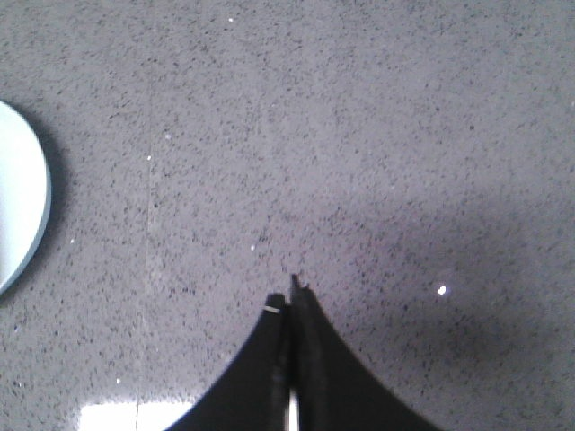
Query: How far does the point at (127, 336) lie from the point of view of this shot?
Result: 0.298 metres
Query: How far does the point at (234, 89) lie from the point of view of this shot?
Result: 0.345 metres
Query: How far does the point at (76, 376) lie from the point of view of this shot?
Result: 0.293 metres
Query: How far does the point at (293, 337) lie from the point of view of this shot?
Result: 0.093 metres
Query: How far does the point at (367, 327) lie from the point of view of this shot?
Result: 0.286 metres
